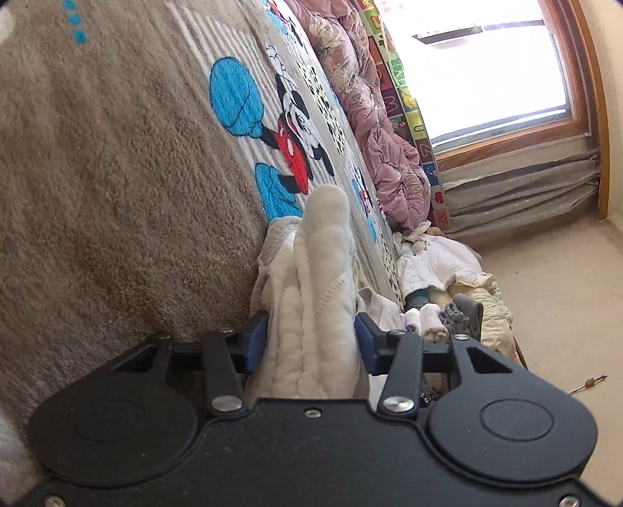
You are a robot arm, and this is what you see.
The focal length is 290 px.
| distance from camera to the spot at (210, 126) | 0.179 m |
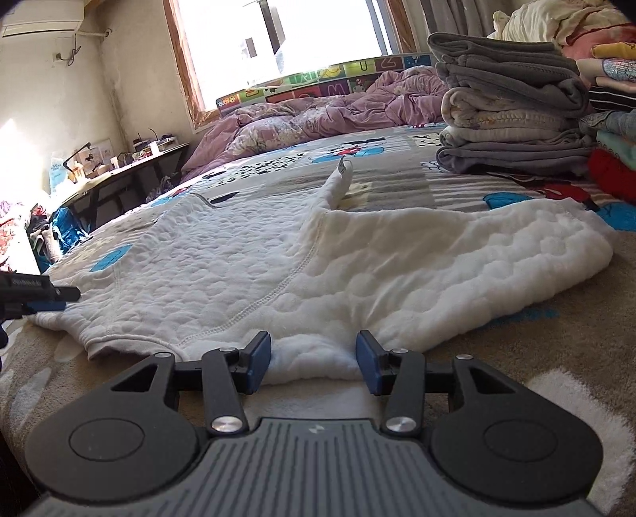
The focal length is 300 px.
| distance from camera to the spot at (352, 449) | 0.049 m |
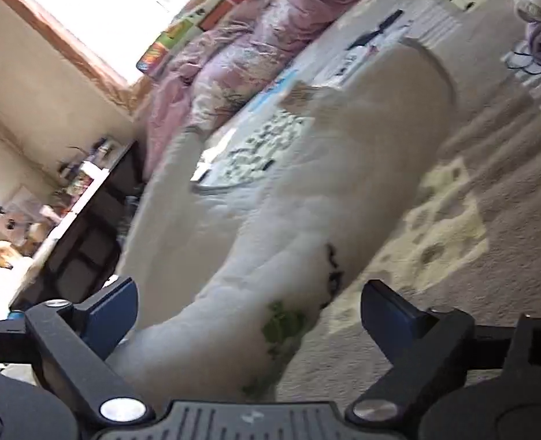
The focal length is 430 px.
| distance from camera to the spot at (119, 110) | 1.960 m |
